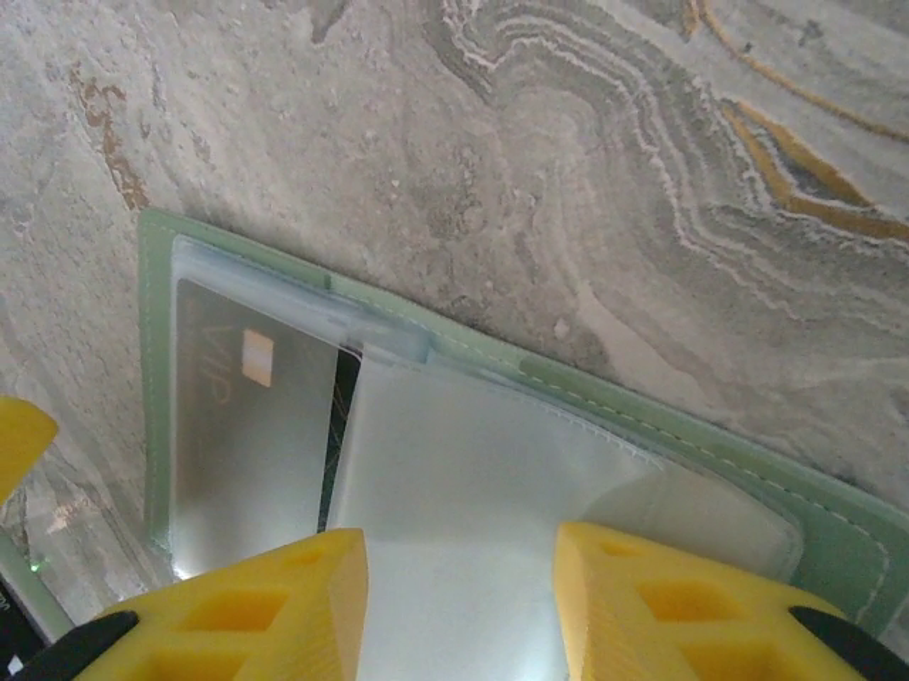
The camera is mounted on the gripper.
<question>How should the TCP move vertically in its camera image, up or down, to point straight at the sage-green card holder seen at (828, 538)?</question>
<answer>Up.</answer>
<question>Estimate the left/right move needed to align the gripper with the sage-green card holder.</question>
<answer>0.050 metres to the right.</answer>
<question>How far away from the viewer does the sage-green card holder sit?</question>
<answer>~0.076 metres.</answer>
